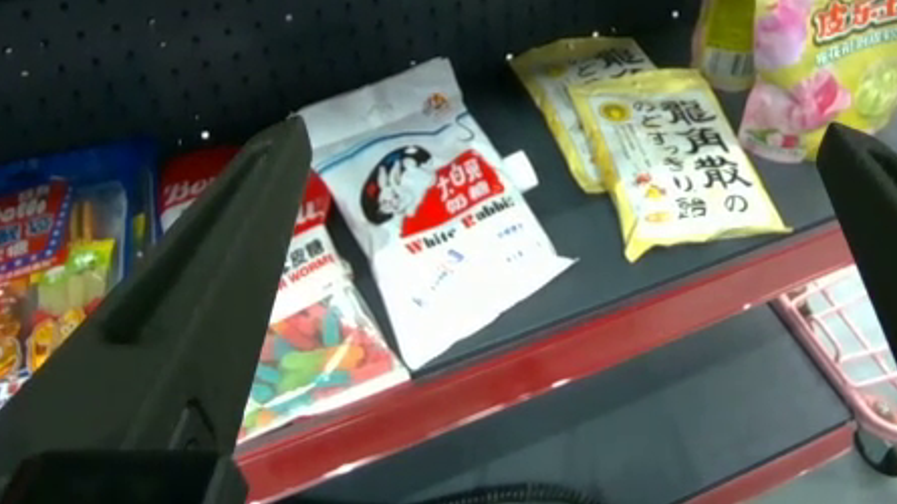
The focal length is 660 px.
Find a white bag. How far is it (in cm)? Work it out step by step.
Position in the image: (446, 228)
Edges: (360, 239), (497, 154)
Apparent size = √((497 − 360)² + (239 − 154)²) = 161 px
True size ≈ 12.3 cm
Depth = focal length × true size ÷ apparent size = 660 × 12.3 ÷ 161 = 50.4 cm
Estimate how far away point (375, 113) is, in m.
0.534
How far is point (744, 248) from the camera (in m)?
0.511
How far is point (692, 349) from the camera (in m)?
0.891
